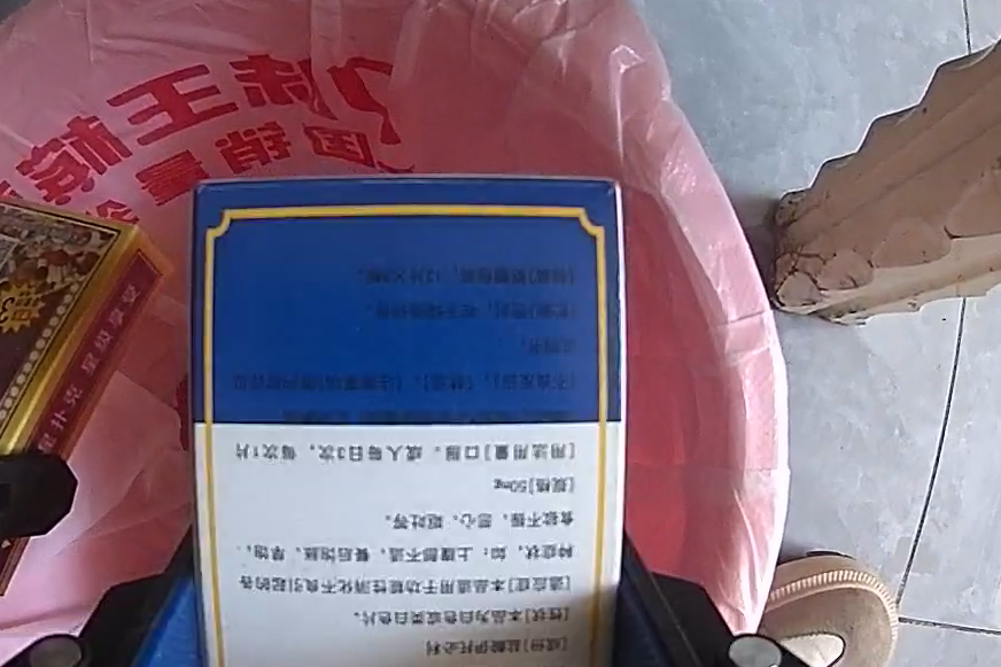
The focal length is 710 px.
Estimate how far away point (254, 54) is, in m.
0.195
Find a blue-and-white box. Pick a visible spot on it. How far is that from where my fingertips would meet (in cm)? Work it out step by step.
Where the fingertips would meet: pixel (410, 535), depth ≈ 12.9 cm
Blue-and-white box: pixel (406, 462), depth ≈ 9.4 cm
Forward = object depth − fingertip depth = 9.4 − 12.9 = -3.5 cm
Right of the fingertips ≈ -0.1 cm
Down from the fingertips ≈ -2.0 cm
Distance = √(forward² + right² + down²) = √((-3.5)² + (-0.1)² + (-2.0)²) = 4.0 cm
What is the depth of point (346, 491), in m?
0.094
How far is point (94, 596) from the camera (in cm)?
24.2
